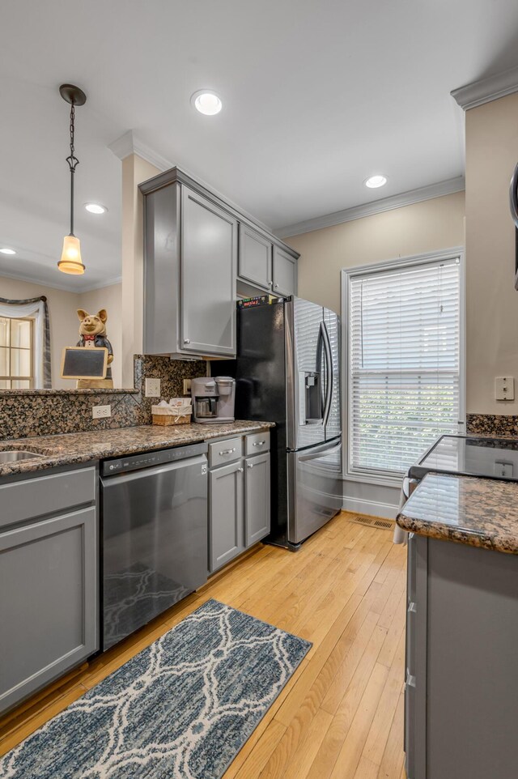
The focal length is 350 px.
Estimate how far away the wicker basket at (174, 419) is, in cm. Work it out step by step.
Opposite edges: (151, 420), (191, 420)
Real size ≈ 26.3 cm
Size in the image = 191 − 151 = 40 px
Distance = focal length × real size / size in the image = 350 × 26.3 / 40 = 230.1 cm
